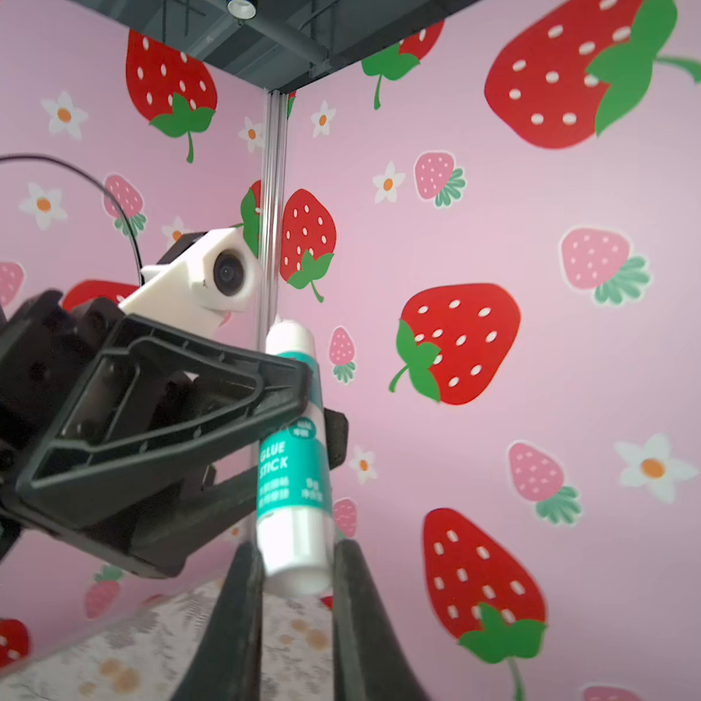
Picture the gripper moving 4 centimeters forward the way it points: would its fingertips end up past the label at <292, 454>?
yes
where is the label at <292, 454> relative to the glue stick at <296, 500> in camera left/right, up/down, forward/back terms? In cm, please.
left: 0.1 centimeters, up: 0.7 centimeters, forward: 1.2 centimeters
